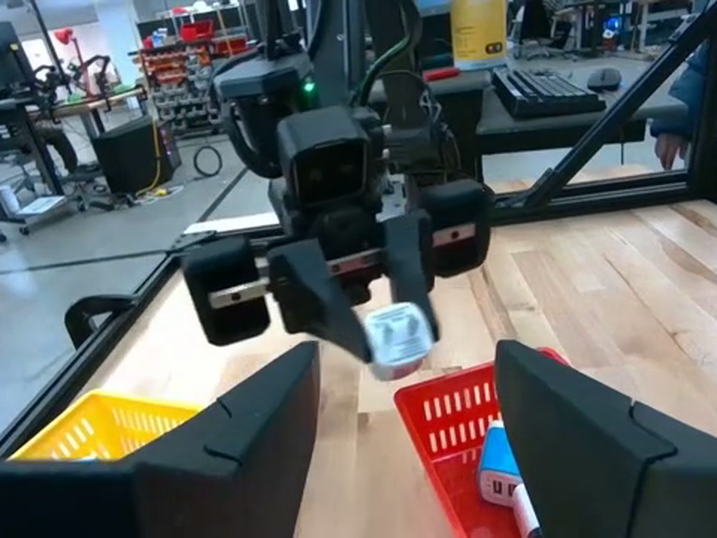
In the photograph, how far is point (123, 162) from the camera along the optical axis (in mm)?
3893

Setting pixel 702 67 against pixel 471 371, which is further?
pixel 702 67

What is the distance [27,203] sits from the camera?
386.0 centimetres

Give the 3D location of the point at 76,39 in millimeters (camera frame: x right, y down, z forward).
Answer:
(-2502, -2039, 4325)

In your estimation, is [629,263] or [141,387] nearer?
[141,387]

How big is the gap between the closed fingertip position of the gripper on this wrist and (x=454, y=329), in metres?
0.352

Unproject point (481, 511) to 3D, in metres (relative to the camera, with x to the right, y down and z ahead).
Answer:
(0.073, 0.143, 0.280)

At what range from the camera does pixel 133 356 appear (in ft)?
1.644

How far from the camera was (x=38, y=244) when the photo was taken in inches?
140.67

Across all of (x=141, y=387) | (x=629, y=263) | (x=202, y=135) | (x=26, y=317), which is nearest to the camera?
(x=141, y=387)

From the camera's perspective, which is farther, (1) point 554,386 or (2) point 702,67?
(2) point 702,67

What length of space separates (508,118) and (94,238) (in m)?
3.398

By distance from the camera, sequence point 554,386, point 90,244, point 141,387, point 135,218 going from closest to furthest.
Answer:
point 554,386
point 141,387
point 90,244
point 135,218

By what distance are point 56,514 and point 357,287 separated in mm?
273

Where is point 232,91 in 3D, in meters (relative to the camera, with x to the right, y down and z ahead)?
(-0.079, -0.111, 0.305)

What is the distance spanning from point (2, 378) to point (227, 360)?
2194 mm

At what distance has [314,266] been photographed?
0.252 metres

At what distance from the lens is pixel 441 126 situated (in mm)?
585

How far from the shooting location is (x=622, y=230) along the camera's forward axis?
1.865 feet

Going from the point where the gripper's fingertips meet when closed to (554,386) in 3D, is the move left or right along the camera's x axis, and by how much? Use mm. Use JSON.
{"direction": "right", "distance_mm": 20}

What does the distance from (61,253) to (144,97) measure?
2.062 meters

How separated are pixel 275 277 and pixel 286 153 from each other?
0.219 feet

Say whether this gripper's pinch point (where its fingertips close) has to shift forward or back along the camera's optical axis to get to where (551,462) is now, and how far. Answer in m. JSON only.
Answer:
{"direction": "back", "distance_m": 0.029}

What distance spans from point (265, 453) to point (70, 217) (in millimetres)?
4649

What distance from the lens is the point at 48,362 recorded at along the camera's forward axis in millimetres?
2160

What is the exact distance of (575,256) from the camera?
0.533m

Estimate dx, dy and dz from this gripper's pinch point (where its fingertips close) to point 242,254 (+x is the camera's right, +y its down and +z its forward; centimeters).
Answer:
(-7.6, -2.8, 16.0)
